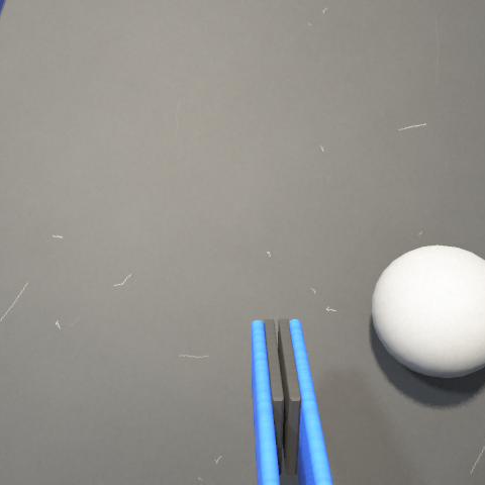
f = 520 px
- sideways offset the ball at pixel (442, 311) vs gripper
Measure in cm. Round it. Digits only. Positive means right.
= 5
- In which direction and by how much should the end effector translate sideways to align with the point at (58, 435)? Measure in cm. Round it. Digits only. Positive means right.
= -7
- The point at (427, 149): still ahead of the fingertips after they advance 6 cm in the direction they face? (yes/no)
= yes
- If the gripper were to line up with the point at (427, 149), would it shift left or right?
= right
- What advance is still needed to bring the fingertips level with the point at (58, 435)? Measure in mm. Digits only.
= 16
